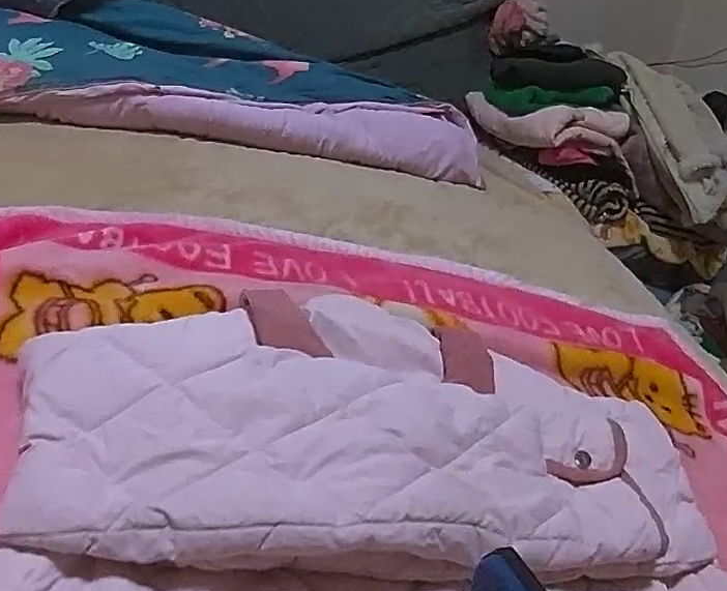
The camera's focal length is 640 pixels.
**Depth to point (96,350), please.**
38.1 centimetres

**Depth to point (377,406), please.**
40.0 centimetres

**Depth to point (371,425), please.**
37.9 centimetres

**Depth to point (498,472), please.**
38.8 centimetres

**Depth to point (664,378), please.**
74.9 centimetres

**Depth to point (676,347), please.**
88.9 centimetres

